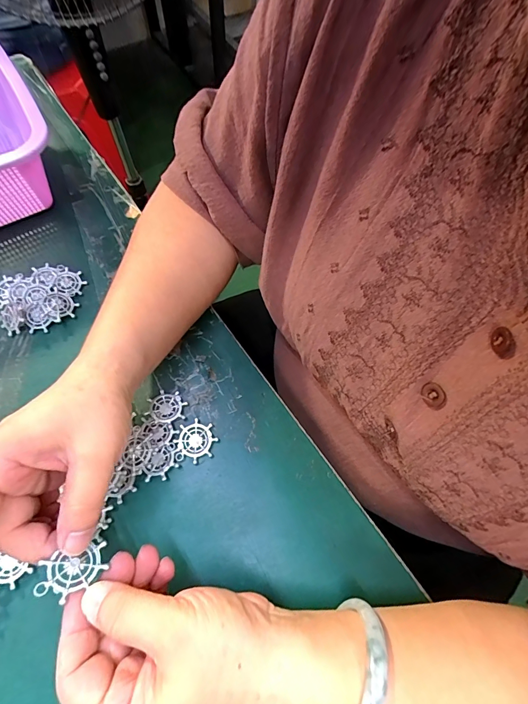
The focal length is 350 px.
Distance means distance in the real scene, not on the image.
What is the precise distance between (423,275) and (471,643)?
197mm

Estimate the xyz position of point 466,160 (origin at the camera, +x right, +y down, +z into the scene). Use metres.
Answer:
(0.091, -0.086, 0.157)

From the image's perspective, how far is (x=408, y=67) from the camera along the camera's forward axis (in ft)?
0.535

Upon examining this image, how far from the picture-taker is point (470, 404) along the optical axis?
0.574ft

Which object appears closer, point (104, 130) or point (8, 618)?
point (8, 618)

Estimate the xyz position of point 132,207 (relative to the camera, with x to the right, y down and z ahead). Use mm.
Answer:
(-144, -159, 385)

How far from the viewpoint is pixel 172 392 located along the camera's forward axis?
29.2 centimetres

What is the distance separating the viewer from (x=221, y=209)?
274mm

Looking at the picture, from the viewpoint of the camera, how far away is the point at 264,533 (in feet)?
0.832

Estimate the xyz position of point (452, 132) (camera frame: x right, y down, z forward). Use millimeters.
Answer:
(85, -99, 159)

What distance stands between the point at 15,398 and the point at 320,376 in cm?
25.1

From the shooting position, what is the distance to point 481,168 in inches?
5.99

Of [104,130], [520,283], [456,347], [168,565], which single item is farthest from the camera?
[104,130]

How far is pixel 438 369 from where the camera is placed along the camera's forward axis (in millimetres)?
191

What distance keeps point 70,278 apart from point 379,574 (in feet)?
1.170

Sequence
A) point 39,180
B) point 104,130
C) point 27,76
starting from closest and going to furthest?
1. point 39,180
2. point 27,76
3. point 104,130

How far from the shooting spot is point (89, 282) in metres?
0.340

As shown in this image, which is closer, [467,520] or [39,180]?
[467,520]

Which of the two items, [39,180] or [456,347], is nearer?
[456,347]

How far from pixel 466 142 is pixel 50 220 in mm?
381

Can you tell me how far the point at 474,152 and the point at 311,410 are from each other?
0.741 feet

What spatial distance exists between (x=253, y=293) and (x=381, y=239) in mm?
334

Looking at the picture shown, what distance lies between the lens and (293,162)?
8.28 inches
